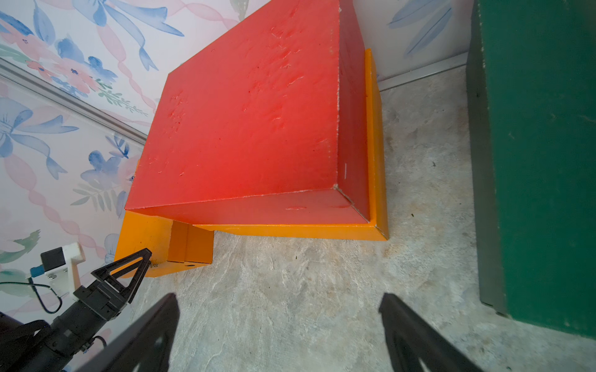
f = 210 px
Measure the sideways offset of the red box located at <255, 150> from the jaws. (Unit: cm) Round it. Just about 3 cm to the left.
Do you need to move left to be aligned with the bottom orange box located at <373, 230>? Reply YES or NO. NO
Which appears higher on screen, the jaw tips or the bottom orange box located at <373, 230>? In the photo, the bottom orange box located at <373, 230> appears higher than the jaw tips.
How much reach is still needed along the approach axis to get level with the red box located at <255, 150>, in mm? 129 mm.
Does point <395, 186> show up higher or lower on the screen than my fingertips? In the picture, point <395, 186> appears higher than the fingertips.
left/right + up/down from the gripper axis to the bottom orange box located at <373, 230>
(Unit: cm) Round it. Go 11 cm to the right and 7 cm down.
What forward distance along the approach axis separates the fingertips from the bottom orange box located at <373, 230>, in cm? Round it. Roughly 14 cm ahead of the tips.
